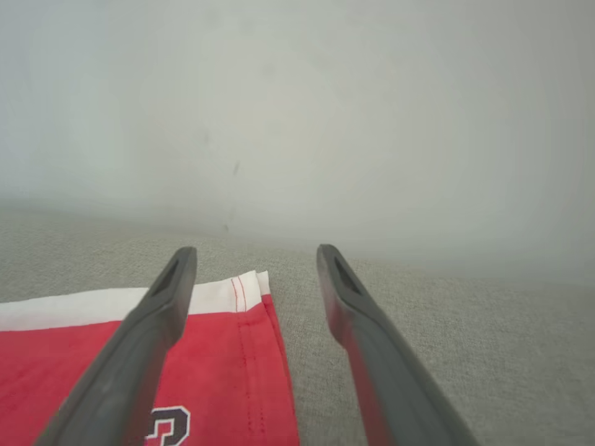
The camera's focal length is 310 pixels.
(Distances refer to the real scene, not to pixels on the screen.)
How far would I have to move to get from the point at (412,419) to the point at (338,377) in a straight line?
approx 3.8 in
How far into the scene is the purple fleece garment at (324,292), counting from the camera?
The camera can't see the purple fleece garment from here.
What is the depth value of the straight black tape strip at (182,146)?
I don't see any straight black tape strip in this image.
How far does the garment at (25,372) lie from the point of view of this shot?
Somewhere near 5.2 in.
